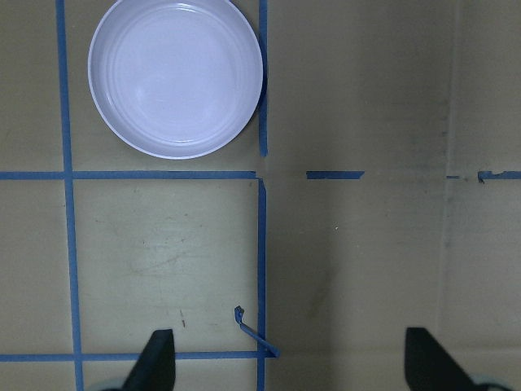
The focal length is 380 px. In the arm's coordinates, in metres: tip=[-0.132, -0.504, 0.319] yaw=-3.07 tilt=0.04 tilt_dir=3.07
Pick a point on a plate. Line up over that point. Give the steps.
Plate: at (176, 65)
Going straight down, the gripper lands at: (262, 213)
Gap right in the picture ≈ -0.103 m
Gap up in the picture ≈ 0.183 m
Picture right, in the arm's axes = (cos(yaw), sin(yaw)) = (cos(-3.07), sin(-3.07)) = (-0.997, -0.072)
Picture up, in the arm's axes = (-sin(yaw), cos(yaw)) = (0.072, -0.997)
Move = gap right × picture right + gap up × picture up = -0.103 × (-0.997, -0.072) + 0.183 × (0.072, -0.997) = (0.116, -0.175) m
New position = tip + move = (-0.132, -0.504) + (0.116, -0.175) = (-0.016, -0.679) m
Length of the move = √(0.116² + (-0.175)²) = 0.210 m
Already lined up (within 0.02 m)? 0.210 ≥ 0.02, so no
